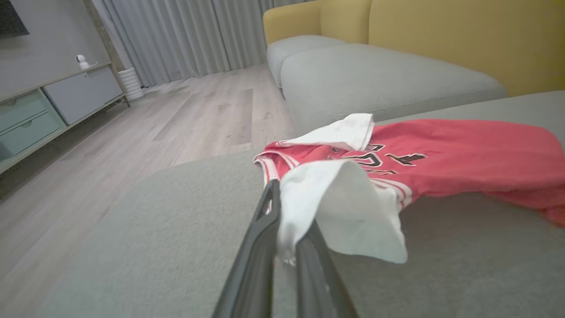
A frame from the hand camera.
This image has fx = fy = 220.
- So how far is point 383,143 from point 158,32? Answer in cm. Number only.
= 384.5
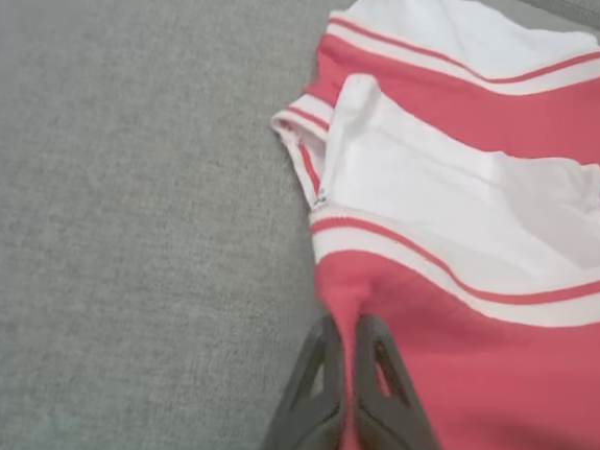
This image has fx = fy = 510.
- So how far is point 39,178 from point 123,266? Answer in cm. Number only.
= 4.2
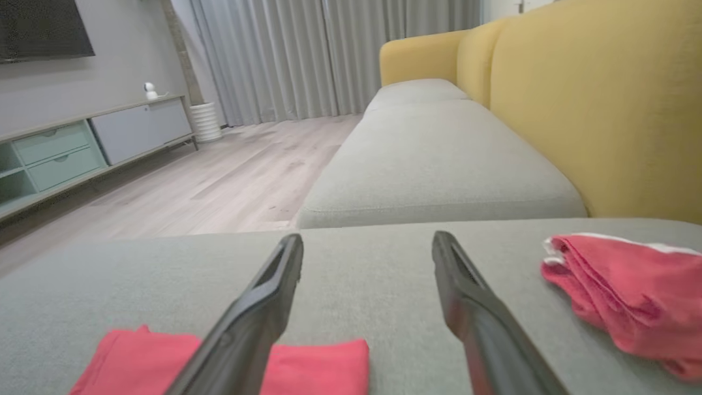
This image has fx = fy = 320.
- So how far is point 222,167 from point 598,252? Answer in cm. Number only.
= 240.1
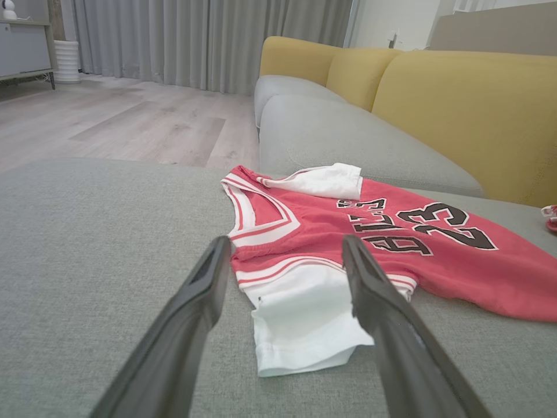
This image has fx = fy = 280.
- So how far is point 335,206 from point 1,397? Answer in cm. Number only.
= 31.7
